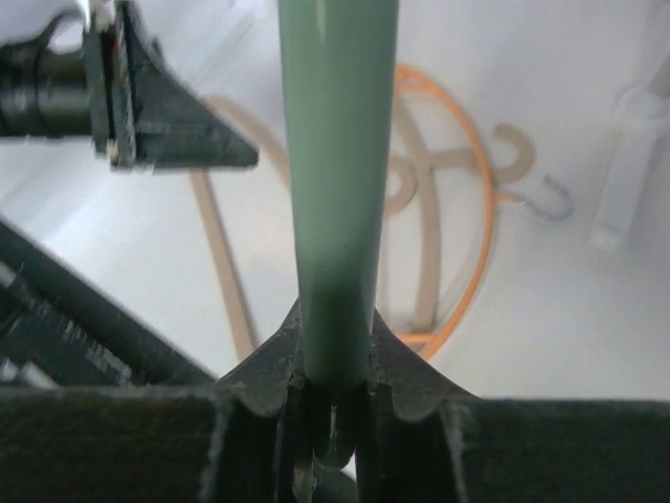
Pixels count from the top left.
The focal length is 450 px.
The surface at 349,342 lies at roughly 8 centimeters from the camera.
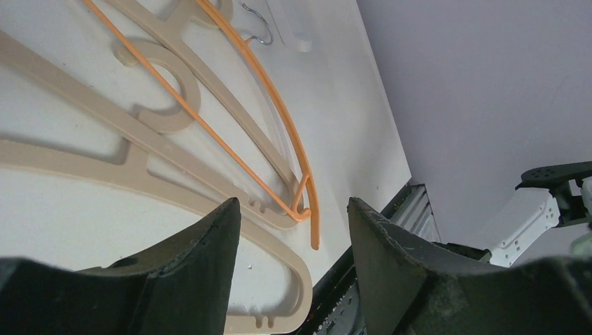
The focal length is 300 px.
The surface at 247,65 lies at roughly 35 centimeters from the camera.
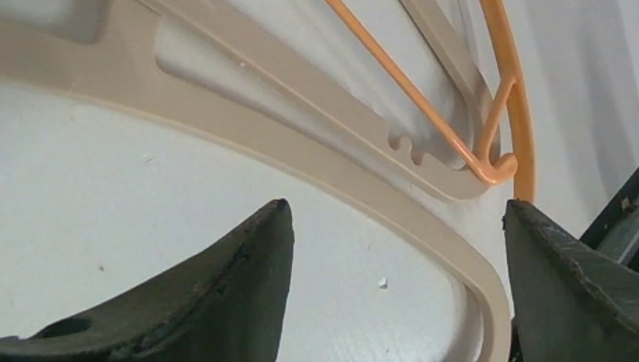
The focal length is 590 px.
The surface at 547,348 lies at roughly 10 centimeters from the camera.
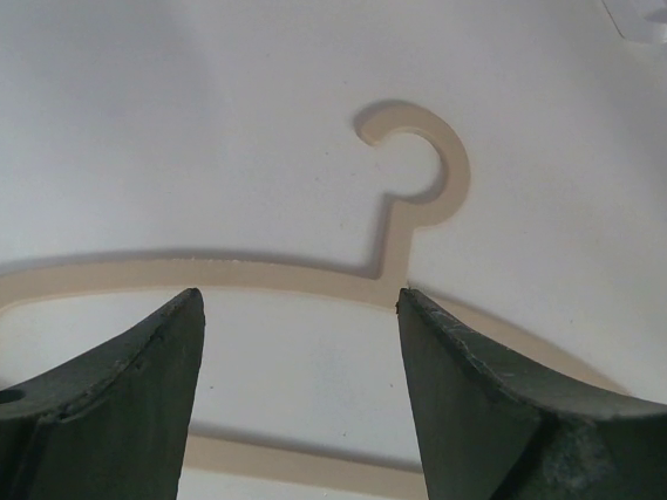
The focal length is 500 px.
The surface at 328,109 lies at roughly 31 centimeters from the camera.
